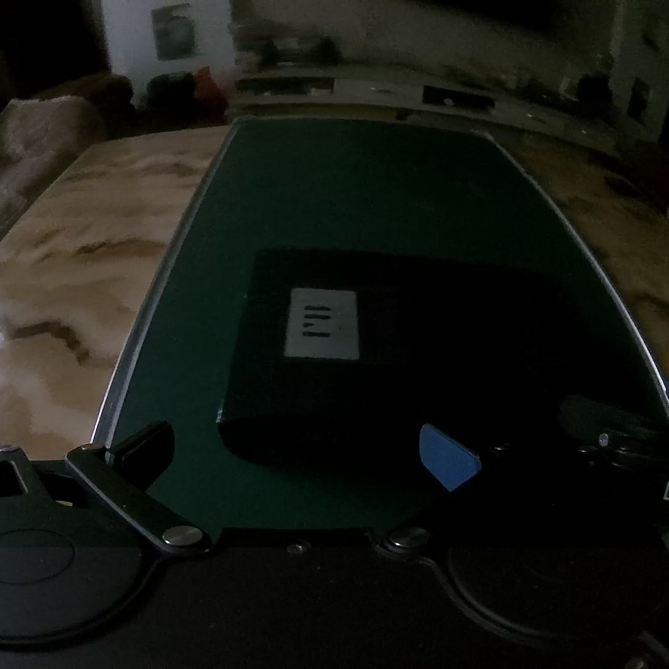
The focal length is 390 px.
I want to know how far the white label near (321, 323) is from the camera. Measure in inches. 10.4 inches.
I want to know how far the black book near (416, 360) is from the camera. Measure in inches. 9.6 inches.
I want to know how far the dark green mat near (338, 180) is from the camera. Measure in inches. 20.5 inches.
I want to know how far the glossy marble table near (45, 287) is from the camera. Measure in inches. 16.0 inches.
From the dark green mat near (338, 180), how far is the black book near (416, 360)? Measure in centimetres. 36.6 centimetres.
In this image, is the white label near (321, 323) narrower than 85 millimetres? Yes.
